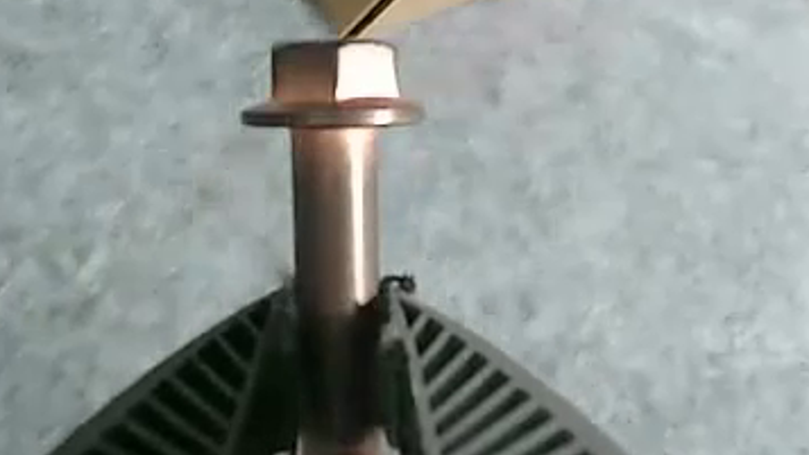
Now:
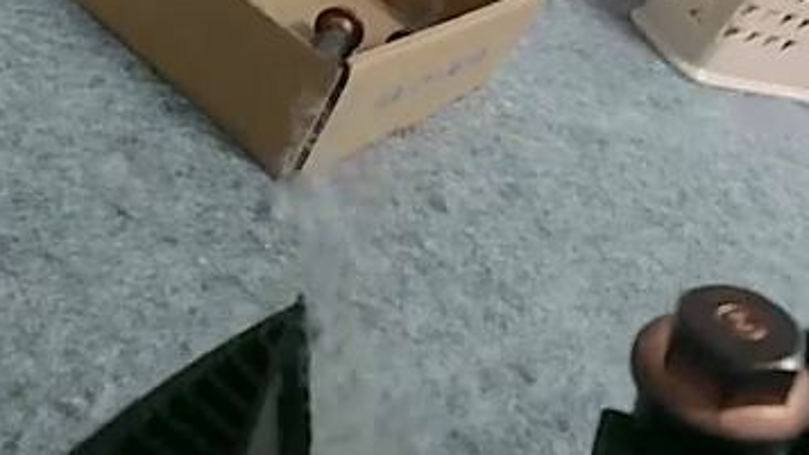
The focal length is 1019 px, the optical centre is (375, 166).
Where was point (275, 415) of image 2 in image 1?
on the gripper
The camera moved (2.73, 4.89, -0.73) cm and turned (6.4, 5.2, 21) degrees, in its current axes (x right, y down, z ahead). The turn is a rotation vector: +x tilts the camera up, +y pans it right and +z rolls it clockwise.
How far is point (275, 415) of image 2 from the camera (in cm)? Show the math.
Same point in image 1: it moves with the camera, so can't triangulate
Depth ≈ 11.6 cm
